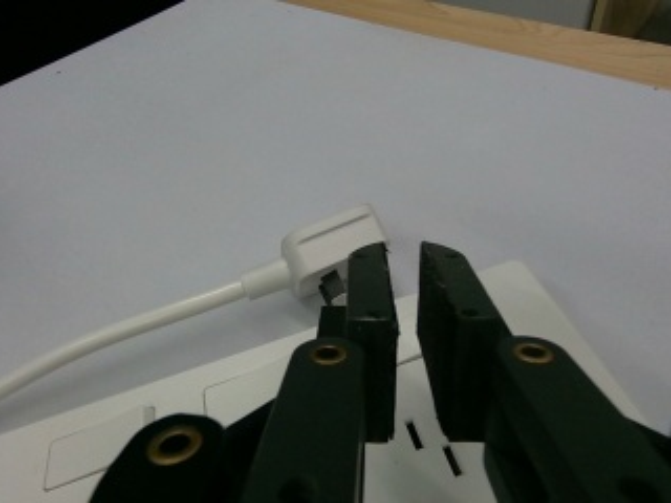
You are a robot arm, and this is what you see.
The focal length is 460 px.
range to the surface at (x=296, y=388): 6.3 cm.
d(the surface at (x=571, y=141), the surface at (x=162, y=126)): 23.3 cm.
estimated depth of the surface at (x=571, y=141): 21.6 cm.
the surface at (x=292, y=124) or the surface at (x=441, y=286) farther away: The surface at (x=292, y=124).
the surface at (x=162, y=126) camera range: 28.5 cm.
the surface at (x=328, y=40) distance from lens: 33.4 cm.
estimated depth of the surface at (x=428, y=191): 20.9 cm.
